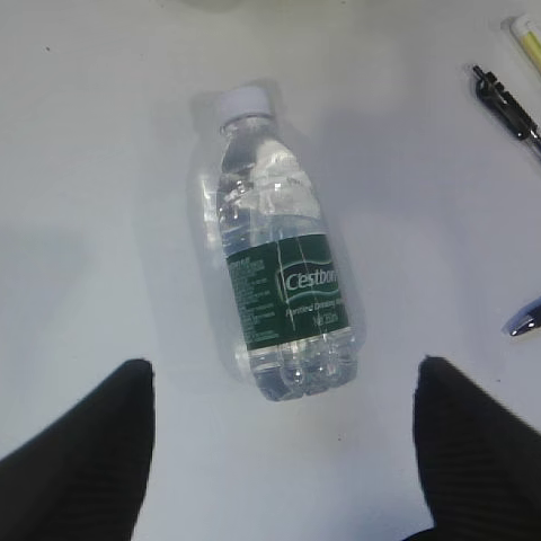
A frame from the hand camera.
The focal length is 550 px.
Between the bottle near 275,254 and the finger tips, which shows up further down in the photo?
In the photo, the finger tips appear further down.
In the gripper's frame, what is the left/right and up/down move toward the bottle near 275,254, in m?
Shift 0.003 m to the left and 0.032 m down.
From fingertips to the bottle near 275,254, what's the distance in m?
Distance from the fingertips to the bottle near 275,254: 0.172 m.
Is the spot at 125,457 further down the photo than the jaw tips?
Yes.
